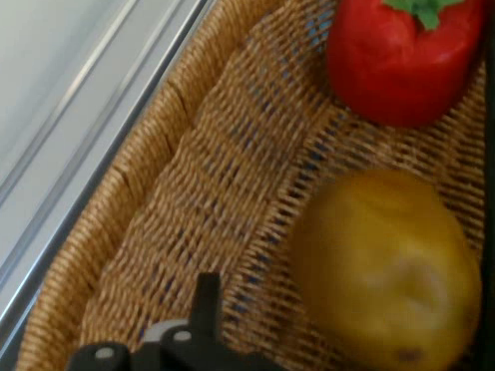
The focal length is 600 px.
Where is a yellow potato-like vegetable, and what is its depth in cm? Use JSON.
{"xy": [387, 285], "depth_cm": 20.7}
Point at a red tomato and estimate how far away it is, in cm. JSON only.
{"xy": [404, 35], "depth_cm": 25.8}
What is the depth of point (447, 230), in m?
0.22
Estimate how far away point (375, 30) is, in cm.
26.1
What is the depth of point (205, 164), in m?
0.28
